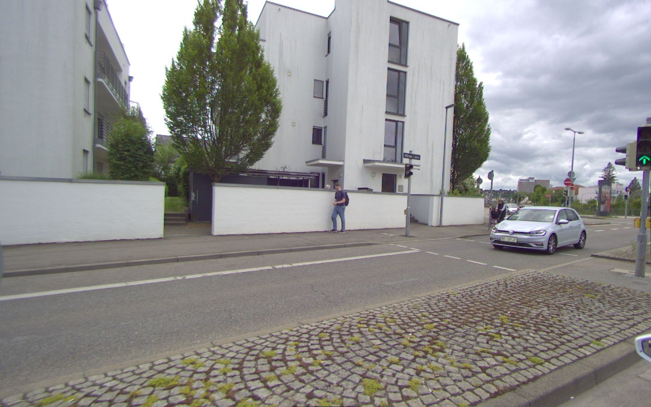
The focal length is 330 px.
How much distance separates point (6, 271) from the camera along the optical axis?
5.97 meters

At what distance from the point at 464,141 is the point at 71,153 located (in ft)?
68.7

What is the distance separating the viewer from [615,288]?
17.9 feet

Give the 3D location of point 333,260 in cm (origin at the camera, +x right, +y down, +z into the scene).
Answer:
(12, 125, 787)

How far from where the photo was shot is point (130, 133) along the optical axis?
11.6 metres

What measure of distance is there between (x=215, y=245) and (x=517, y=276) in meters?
7.00

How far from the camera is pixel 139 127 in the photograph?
1205 cm

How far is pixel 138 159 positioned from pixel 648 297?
1344cm

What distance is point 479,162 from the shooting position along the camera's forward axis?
76.2 ft

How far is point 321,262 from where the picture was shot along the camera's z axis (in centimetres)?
761

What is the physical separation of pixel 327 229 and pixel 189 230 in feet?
16.4

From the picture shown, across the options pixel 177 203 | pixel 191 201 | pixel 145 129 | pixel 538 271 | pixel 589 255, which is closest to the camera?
pixel 538 271

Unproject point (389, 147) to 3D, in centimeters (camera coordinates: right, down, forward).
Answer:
(426, -390, 2313)

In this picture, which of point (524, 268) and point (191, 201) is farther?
point (191, 201)

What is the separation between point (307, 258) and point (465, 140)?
17409mm

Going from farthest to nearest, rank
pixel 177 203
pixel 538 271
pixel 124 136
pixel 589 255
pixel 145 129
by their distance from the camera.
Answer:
pixel 177 203
pixel 145 129
pixel 124 136
pixel 589 255
pixel 538 271

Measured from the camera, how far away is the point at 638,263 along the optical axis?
712cm

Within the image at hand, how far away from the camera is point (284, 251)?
29.3 ft

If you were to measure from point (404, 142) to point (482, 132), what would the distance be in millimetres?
6107

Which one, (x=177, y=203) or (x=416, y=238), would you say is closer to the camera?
(x=416, y=238)

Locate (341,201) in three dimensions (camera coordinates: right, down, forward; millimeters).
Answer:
(521, -155, 13253)

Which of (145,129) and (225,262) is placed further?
(145,129)

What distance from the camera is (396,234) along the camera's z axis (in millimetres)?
13254
